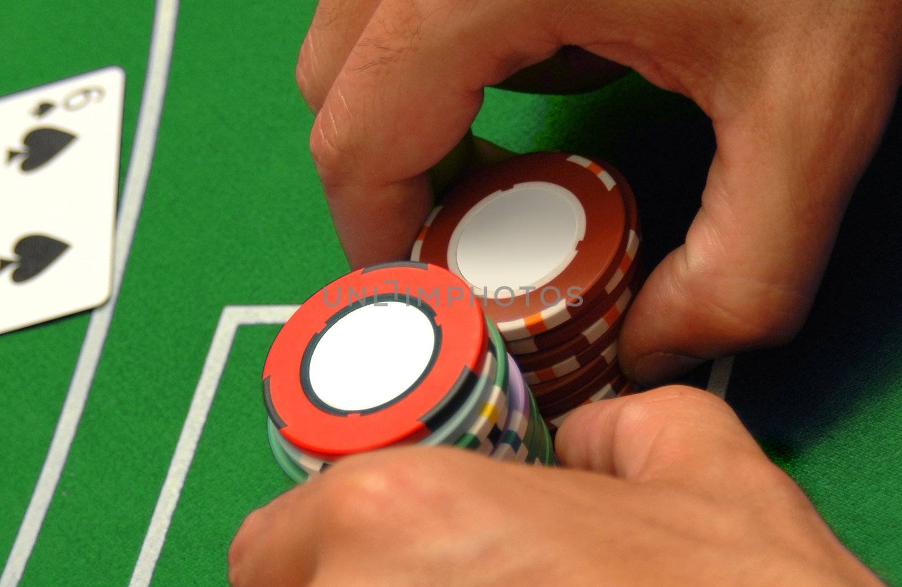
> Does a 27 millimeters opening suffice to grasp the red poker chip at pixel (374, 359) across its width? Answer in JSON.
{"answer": false}
